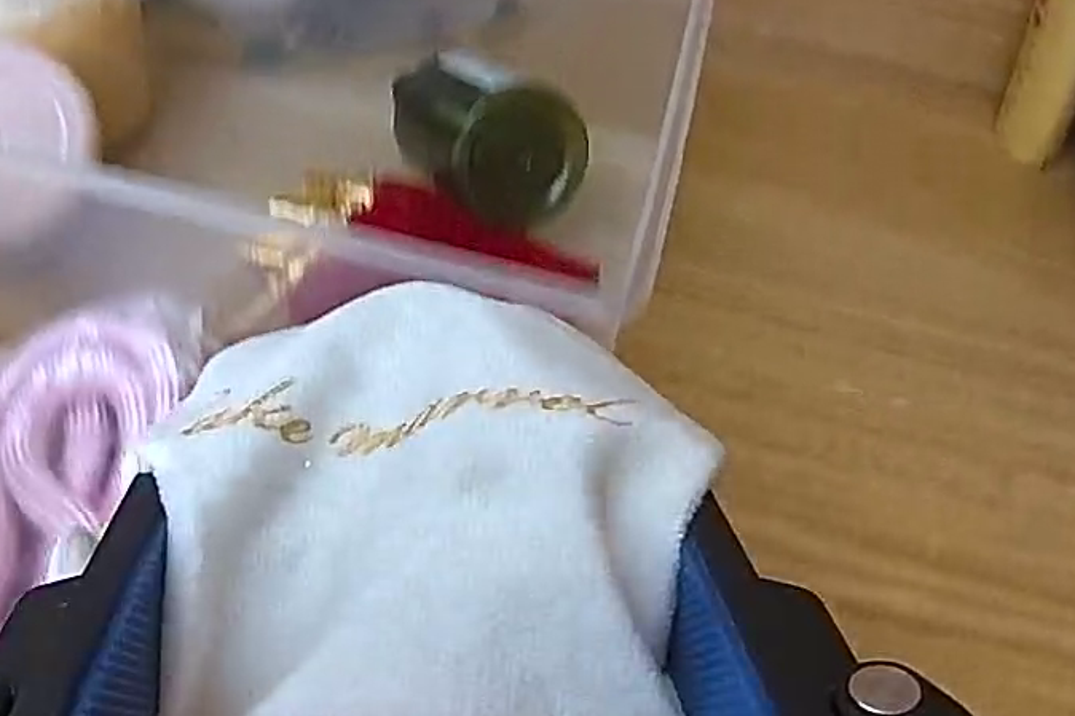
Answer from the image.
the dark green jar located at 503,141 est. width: 4 centimeters.
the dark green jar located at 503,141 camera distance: 26 centimeters.
